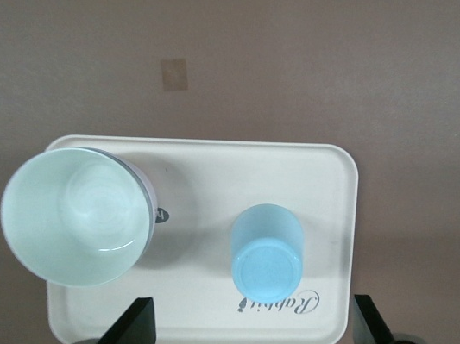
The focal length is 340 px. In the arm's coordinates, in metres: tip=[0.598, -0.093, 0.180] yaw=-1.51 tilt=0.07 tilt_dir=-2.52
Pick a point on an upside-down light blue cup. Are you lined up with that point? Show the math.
Upside-down light blue cup: pixel (267, 263)
Spot straight below the gripper: (258, 227)
Error right in the image ≈ 0.006 m
Error up in the image ≈ -0.022 m
Image right, in the arm's axes = (cos(yaw), sin(yaw)) = (cos(-1.51), sin(-1.51)) = (0.061, -0.998)
Image up, in the arm's axes = (-sin(yaw), cos(yaw)) = (0.998, 0.061)
Move = error right × image right + error up × image up = 0.006 × (0.061, -0.998) + (-0.022) × (0.998, 0.061) = (-0.022, -0.007) m
New position = tip + move = (0.598, -0.093) + (-0.022, -0.007) = (0.576, -0.100) m
Distance to move = √((-0.022)² + (-0.007)²) = 0.023 m
Lined up (within 0.02 m)? 0.023 ≥ 0.02, so no
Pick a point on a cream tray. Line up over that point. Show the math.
Cream tray: pixel (256, 164)
Spot straight below the gripper: (258, 227)
Error right in the image ≈ -0.002 m
Error up in the image ≈ 0.048 m
Image right, in the arm's axes = (cos(yaw), sin(yaw)) = (cos(-1.51), sin(-1.51)) = (0.061, -0.998)
Image up, in the arm's axes = (-sin(yaw), cos(yaw)) = (0.998, 0.061)
Move = error right × image right + error up × image up = -0.002 × (0.061, -0.998) + 0.048 × (0.998, 0.061) = (0.048, 0.005) m
New position = tip + move = (0.598, -0.093) + (0.048, 0.005) = (0.646, -0.088) m
Distance to move = √(0.048² + 0.005²) = 0.048 m
Lined up to begin with (within 0.02 m)? 0.048 ≥ 0.02, so no
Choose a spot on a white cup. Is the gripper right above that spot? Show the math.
White cup: pixel (77, 215)
Spot straight below the gripper: (258, 227)
Error right in the image ≈ -0.173 m
Error up in the image ≈ 0.005 m
Image right, in the arm's axes = (cos(yaw), sin(yaw)) = (cos(-1.51), sin(-1.51)) = (0.061, -0.998)
Image up, in the arm's axes = (-sin(yaw), cos(yaw)) = (0.998, 0.061)
Move = error right × image right + error up × image up = -0.173 × (0.061, -0.998) + 0.005 × (0.998, 0.061) = (-0.006, 0.173) m
New position = tip + move = (0.598, -0.093) + (-0.006, 0.173) = (0.592, 0.080) m
Distance to move = √((-0.006)² + 0.173²) = 0.173 m
Lined up (within 0.02 m)? 0.173 ≥ 0.02, so no
